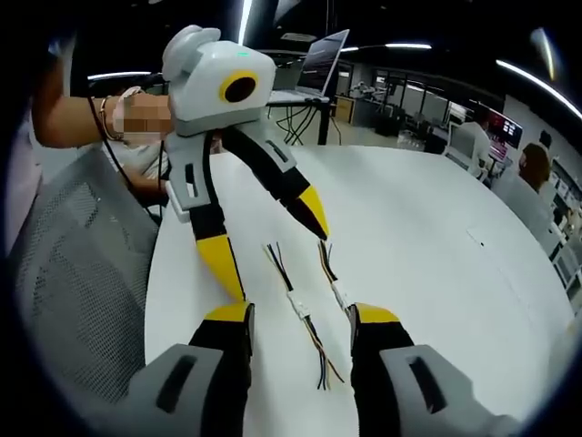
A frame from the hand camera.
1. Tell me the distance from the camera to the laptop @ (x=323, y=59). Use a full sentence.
The photo places the laptop @ (x=323, y=59) at a depth of 456 millimeters.
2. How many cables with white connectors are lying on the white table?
There are two cables with white connectors on the table.
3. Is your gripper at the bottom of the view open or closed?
It is open.
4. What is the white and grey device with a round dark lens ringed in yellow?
It is another gripper with a camera on it, held by a person.
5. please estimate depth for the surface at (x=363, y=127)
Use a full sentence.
Looking through the camera, the surface at (x=363, y=127) is about 3986 millimeters away.
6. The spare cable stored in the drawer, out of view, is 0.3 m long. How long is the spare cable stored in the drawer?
The spare cable in the drawer is 0.3 m long.
